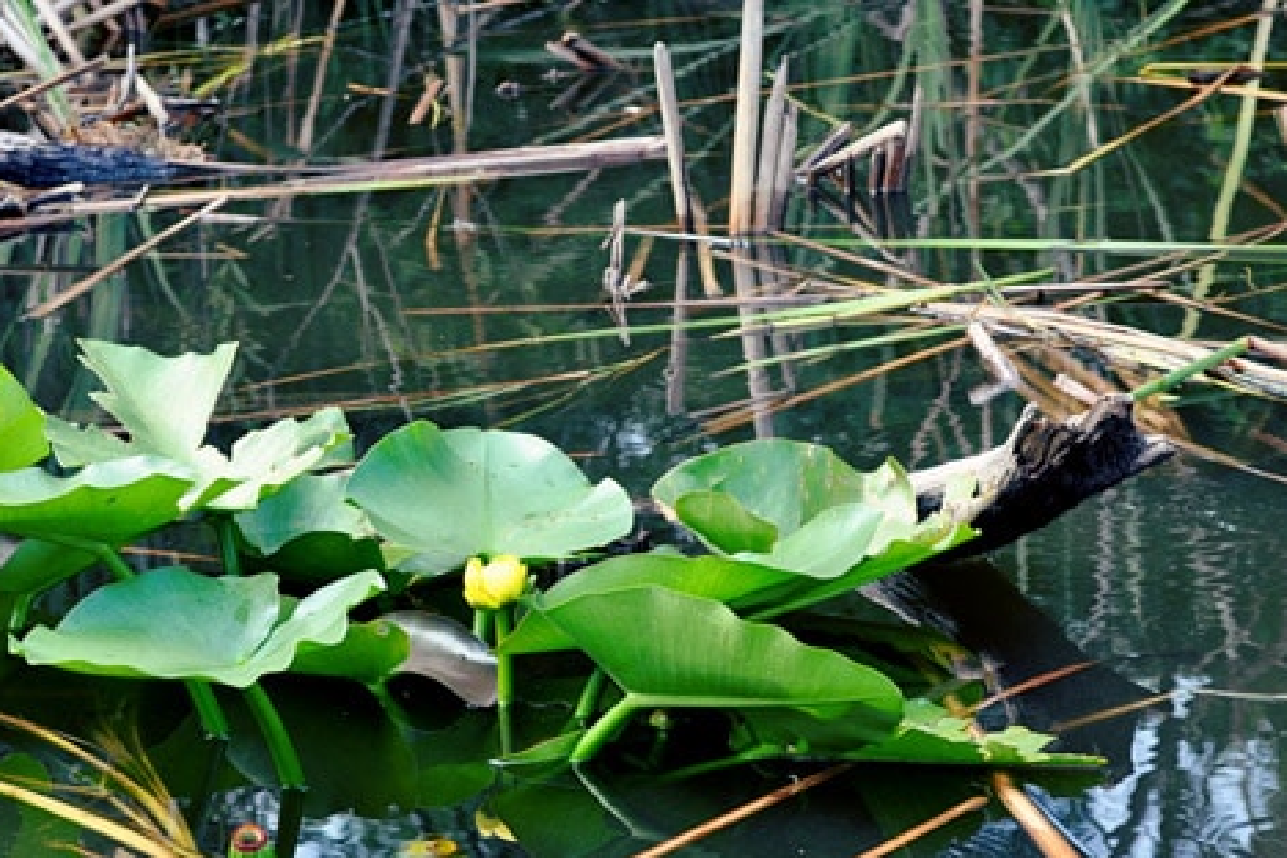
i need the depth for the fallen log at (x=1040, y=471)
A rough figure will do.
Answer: It's 2.70 m away.
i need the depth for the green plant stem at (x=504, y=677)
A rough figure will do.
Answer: It's 2.58 m away.
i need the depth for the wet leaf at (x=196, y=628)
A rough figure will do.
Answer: It's 2.41 m away.
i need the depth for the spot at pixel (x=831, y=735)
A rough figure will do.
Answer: It's 2.42 m away.
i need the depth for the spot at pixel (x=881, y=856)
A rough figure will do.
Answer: It's 2.36 m away.
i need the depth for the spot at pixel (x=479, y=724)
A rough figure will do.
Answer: It's 2.61 m away.
